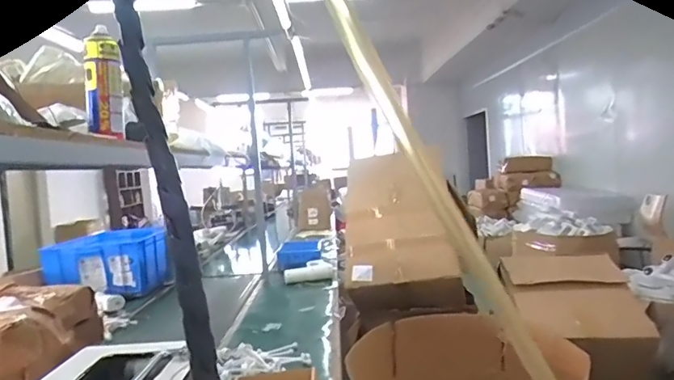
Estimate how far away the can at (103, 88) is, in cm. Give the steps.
Opposite edges: (100, 24), (107, 135)
Real size ≈ 20.9 cm
Apparent size = √((107 - 100)² + (135 - 24)²) = 111 px
Focal length ≈ 470 px
Distance from the camera = focal length · real size / apparent size = 470 · 20.9 / 111 = 88.5 cm
